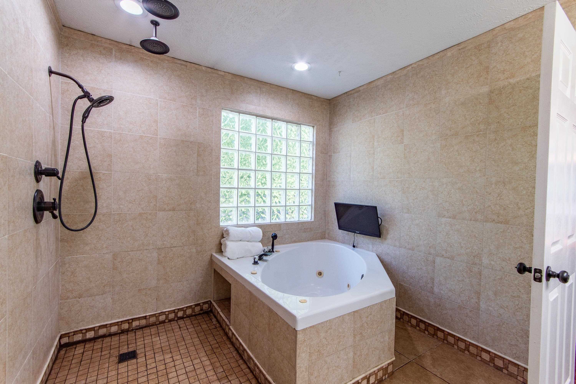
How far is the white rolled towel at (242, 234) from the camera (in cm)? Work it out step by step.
Edge pixels: (223, 233), (262, 234)
Physical span ≈ 40.6 cm
Apparent span = √((262 - 223)² + (234 - 233)²) = 39 px
Focal length ≈ 260 px
Depth = focal length · physical span / apparent span = 260 · 40.6 / 39 = 270.7 cm
